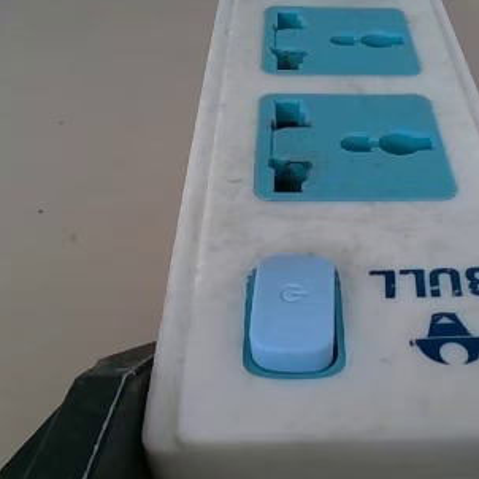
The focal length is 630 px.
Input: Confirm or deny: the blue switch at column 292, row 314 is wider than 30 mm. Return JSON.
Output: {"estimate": false}
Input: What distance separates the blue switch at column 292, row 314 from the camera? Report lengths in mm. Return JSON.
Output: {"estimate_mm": 77}
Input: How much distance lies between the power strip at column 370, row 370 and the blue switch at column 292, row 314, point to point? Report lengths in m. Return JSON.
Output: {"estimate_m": 0.012}
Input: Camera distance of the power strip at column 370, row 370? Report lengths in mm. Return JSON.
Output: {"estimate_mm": 76}
